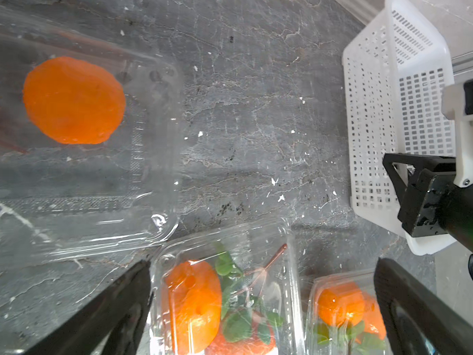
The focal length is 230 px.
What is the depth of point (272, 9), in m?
0.34
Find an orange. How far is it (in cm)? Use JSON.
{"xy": [75, 101], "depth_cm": 15.5}
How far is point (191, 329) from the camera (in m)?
0.18
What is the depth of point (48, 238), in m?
0.17
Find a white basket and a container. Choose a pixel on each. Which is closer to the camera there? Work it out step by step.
White basket: pixel (414, 49), depth ≈ 42.4 cm
Container: pixel (36, 200), depth ≈ 17.2 cm
Comparison: 17.2 < 42.4
Closer: container
